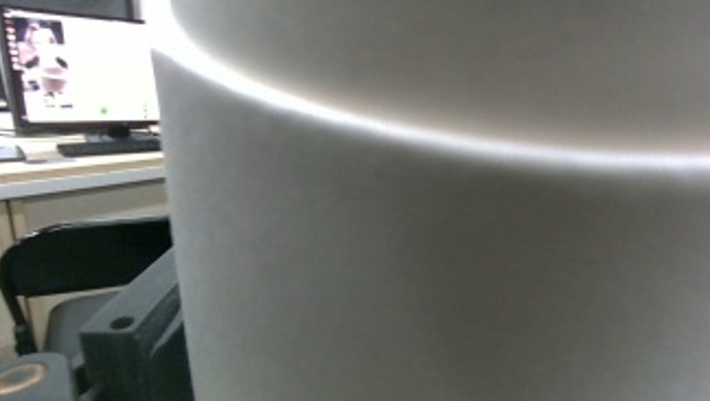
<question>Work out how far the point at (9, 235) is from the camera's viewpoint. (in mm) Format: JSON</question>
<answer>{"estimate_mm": 1290}</answer>
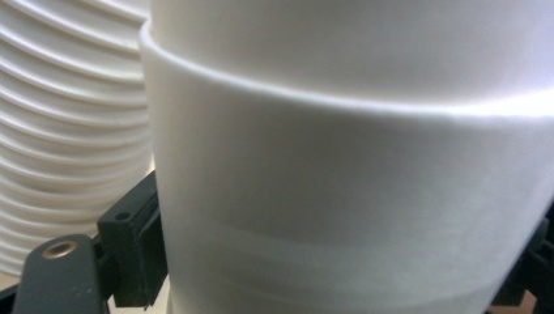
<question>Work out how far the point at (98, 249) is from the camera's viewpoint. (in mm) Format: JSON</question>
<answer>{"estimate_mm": 70}</answer>
